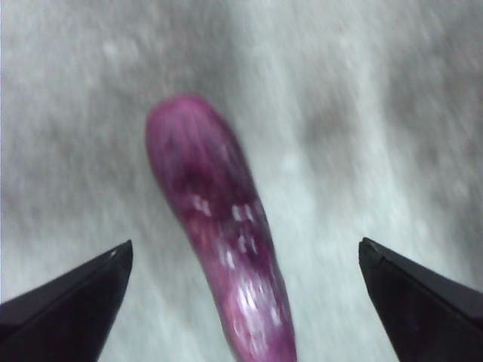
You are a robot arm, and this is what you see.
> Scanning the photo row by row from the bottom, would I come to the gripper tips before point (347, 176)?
yes
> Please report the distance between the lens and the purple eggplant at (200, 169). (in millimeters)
138
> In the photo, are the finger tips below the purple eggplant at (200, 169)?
yes
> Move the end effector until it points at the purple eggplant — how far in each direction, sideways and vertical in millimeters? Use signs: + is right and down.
(-19, -28)
